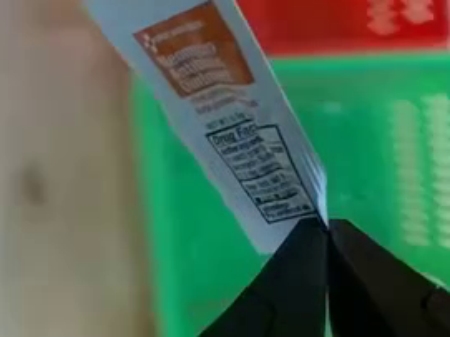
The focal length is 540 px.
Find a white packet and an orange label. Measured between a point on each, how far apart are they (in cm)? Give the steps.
White packet: pixel (166, 15), depth ≈ 9.1 cm
Orange label: pixel (190, 43), depth ≈ 9.3 cm
Difference across the image ≈ 0.6 cm
Depth difference = 9.3 − 9.1 = 0.2 cm
Straight-line distance = √(difference across the image² + depth difference²) = √(0.6² + 0.2²) = 0.6 cm
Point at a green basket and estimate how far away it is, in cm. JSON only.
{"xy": [381, 107], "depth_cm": 29.6}
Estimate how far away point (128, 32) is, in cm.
9.4
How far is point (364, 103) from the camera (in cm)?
29.3
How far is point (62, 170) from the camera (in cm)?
24.2
